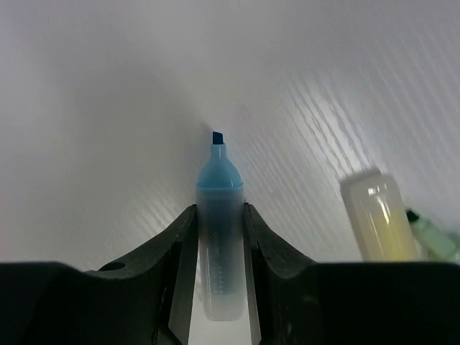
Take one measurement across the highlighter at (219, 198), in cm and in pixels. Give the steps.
Actual span ≈ 10.2 cm
Endpoints: (219, 133), (219, 320)
Apparent span = 320 - 133 = 187 px
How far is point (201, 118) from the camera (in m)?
0.143
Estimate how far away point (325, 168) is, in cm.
14.7
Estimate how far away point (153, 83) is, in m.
0.140
